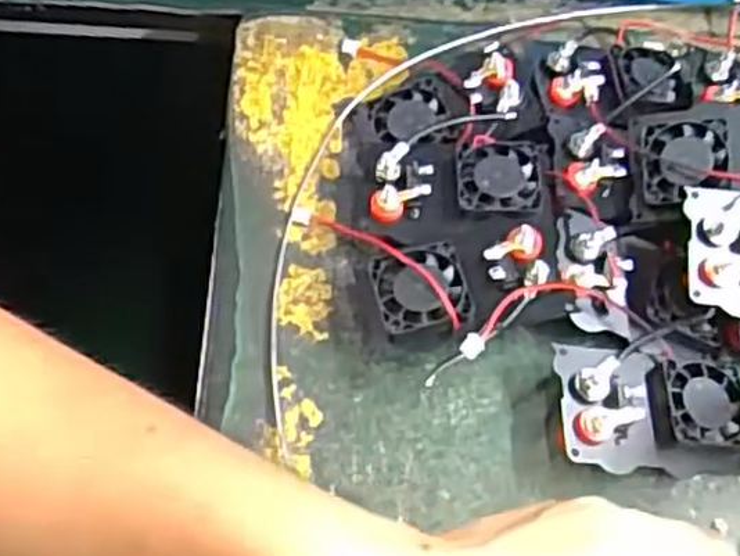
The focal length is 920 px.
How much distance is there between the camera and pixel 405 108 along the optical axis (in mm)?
479

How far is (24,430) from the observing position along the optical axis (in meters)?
0.287

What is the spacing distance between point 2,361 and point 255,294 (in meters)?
0.156

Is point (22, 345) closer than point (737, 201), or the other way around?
point (22, 345)

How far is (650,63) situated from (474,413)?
229 mm

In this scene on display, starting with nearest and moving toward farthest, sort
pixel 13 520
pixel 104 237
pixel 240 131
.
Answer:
pixel 13 520, pixel 240 131, pixel 104 237

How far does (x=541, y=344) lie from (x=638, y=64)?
0.175 m

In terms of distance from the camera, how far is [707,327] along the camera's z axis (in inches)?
16.81

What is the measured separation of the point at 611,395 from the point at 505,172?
121 mm

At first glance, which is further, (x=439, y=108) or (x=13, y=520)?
(x=439, y=108)

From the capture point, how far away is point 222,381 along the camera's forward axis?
1.352 ft

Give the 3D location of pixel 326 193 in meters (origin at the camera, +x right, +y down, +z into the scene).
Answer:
(-0.022, -0.043, 0.473)

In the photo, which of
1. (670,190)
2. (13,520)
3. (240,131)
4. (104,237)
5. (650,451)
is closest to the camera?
(13,520)

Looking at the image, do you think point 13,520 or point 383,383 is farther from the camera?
point 383,383

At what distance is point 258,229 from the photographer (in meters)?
0.459

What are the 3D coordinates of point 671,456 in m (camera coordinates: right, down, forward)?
(0.132, 0.078, 0.394)

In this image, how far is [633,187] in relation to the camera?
45.1 cm

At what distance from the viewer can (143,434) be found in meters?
0.297

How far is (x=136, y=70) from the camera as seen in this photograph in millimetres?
633

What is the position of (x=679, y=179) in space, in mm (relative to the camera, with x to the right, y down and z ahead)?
(148, -47, 436)

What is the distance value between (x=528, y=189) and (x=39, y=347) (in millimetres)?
236

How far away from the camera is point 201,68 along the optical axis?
0.629 meters

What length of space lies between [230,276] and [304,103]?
0.376ft
